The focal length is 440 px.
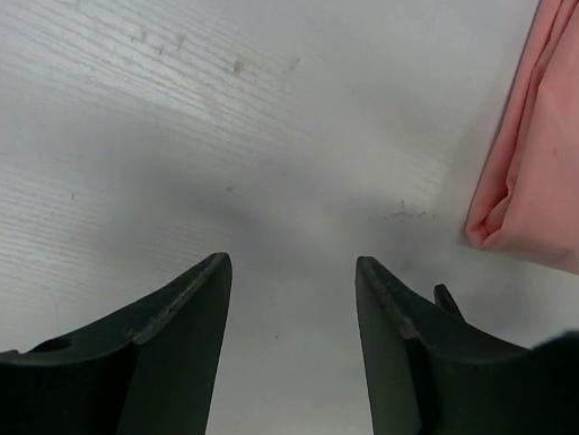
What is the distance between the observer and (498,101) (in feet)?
0.892

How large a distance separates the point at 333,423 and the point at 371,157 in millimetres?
173

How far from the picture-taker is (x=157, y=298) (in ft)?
0.337

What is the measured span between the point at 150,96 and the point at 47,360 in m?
0.176

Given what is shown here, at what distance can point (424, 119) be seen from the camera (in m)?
0.259

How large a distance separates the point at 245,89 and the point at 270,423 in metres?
0.198

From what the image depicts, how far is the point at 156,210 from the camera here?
0.226m

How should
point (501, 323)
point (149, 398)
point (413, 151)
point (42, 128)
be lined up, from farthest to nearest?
point (501, 323) → point (413, 151) → point (42, 128) → point (149, 398)

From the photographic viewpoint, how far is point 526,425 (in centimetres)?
4.1

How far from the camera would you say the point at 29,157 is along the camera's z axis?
0.205 meters

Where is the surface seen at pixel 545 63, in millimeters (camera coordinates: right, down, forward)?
(157, -94, 260)

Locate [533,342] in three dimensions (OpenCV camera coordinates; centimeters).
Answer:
(18.6, 9.6, 32.7)

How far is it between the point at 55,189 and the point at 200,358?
141 millimetres

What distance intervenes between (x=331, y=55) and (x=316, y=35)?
1.3 centimetres

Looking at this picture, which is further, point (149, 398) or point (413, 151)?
point (413, 151)

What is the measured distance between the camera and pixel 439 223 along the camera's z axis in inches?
10.96

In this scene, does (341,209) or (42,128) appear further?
(341,209)

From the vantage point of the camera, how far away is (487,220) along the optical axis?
27.3 centimetres

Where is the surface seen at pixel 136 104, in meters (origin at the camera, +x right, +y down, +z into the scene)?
(-0.073, -0.054, 0.213)

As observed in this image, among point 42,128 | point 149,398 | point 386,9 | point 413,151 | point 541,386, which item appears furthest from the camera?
point 413,151

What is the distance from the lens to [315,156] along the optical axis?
0.244 metres

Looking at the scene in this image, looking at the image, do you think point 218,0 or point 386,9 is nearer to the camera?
point 218,0

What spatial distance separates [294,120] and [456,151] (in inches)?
4.26
